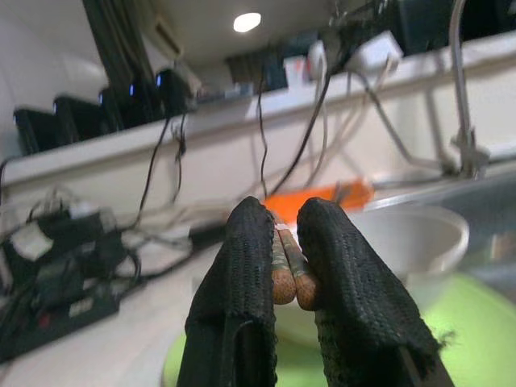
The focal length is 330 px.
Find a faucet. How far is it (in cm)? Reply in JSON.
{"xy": [473, 159], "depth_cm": 56.8}
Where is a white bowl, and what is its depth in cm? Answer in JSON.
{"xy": [420, 241], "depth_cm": 25.4}
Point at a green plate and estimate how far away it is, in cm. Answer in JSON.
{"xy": [466, 354], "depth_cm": 18.8}
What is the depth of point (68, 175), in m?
0.675
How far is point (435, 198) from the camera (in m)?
0.566
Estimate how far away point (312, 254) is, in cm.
8.3
